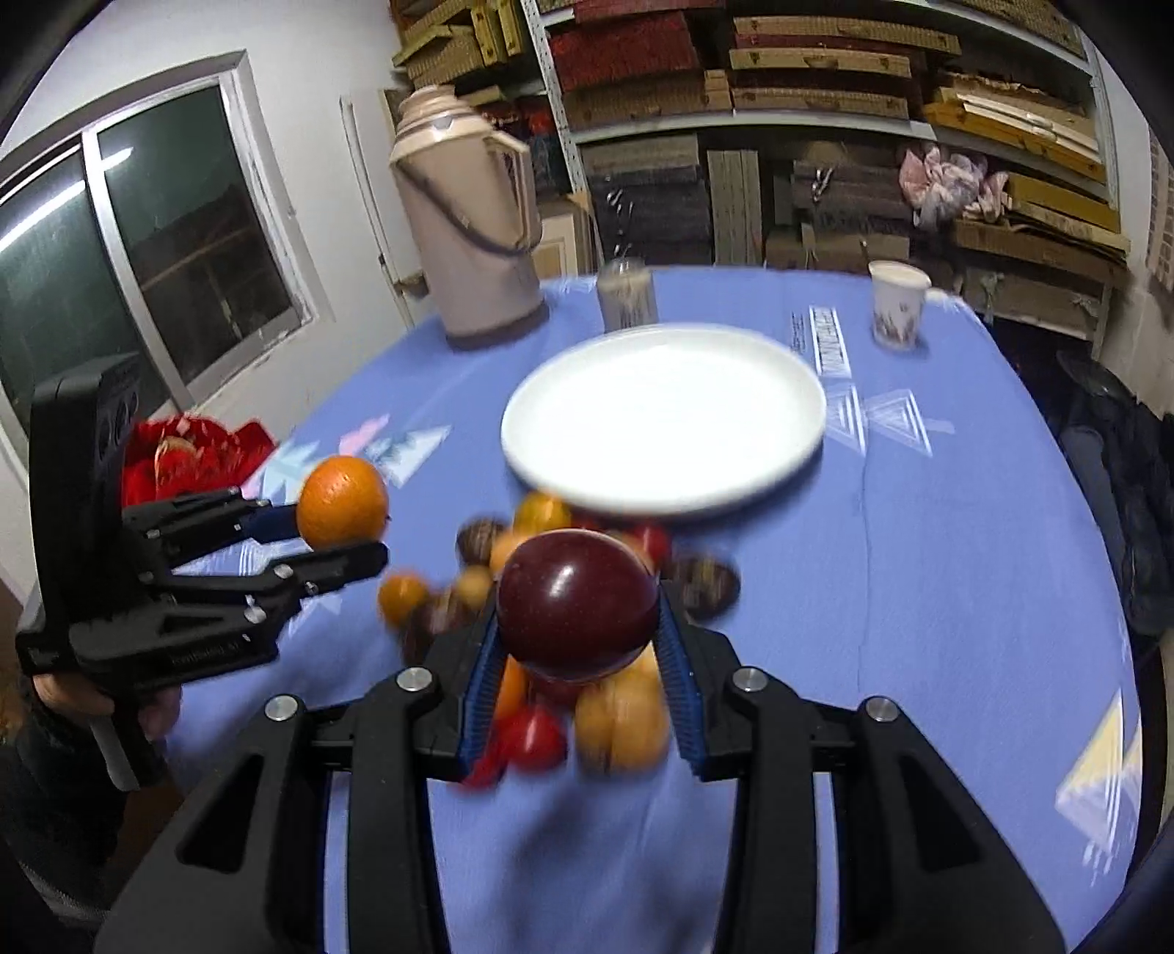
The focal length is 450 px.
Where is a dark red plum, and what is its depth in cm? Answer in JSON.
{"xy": [577, 602], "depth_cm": 9.4}
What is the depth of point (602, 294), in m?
0.470
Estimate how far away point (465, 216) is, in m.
0.464
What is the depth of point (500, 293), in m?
0.552
